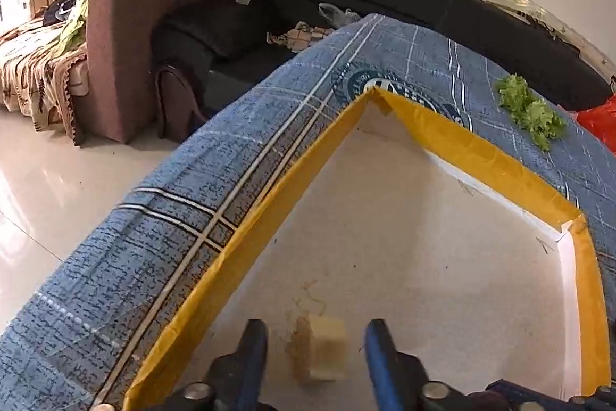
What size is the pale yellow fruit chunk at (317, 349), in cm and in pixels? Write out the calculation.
True size ≈ 2.9 cm
Opposite edges: (314, 314), (320, 382)
Size in pixels = √((320 - 314)² + (382 - 314)²) = 68 px
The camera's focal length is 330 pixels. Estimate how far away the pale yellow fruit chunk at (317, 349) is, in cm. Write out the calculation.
Depth = focal length · true size / size in pixels = 330 · 2.9 / 68 = 14.1 cm
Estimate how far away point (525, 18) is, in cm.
105.4
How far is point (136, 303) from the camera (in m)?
0.135
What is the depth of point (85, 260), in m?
0.139
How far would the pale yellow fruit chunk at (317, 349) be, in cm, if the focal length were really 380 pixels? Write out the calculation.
Depth = focal length · true size / size in pixels = 380 · 2.9 / 68 = 16.2 cm
